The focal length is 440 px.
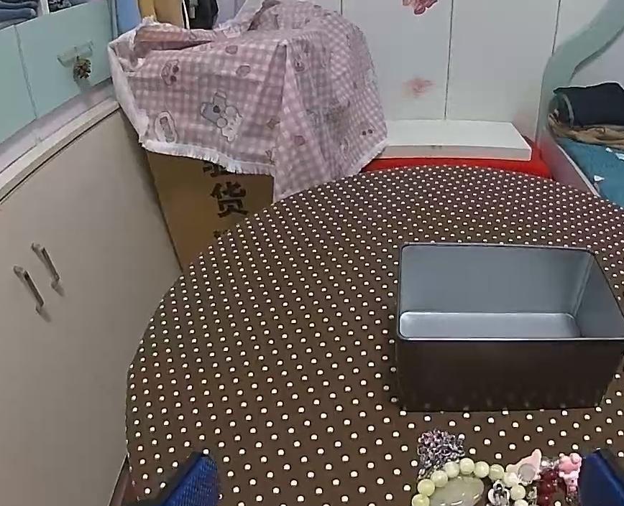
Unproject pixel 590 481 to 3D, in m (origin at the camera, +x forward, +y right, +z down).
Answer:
(0.082, 0.067, 0.055)

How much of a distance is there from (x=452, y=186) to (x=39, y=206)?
0.774 metres

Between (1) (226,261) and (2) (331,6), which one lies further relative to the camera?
(2) (331,6)

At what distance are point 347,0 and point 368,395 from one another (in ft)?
5.248

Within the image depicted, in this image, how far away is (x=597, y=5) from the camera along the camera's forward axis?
1267mm

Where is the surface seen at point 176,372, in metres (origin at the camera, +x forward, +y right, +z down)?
(0.333, -0.110, 0.090)

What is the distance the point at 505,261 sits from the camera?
0.985 feet

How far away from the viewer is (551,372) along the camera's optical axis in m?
0.230

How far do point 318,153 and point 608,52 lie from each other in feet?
4.247

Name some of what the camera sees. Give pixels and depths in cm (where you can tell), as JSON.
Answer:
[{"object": "silvery chain", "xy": [440, 446]}, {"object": "brown polka-dot cloth", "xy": [287, 367], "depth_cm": 32.1}, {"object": "open grey tin box", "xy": [510, 324], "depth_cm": 31.6}]

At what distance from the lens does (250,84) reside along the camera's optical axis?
3.155 ft

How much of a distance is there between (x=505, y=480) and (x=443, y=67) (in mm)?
1660

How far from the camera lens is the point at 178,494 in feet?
0.282

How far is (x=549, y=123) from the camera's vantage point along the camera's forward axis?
4.845 feet

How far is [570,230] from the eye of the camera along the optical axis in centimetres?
41.9

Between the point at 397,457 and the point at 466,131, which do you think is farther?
the point at 466,131

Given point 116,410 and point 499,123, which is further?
point 499,123

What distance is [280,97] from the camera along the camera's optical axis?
969 millimetres
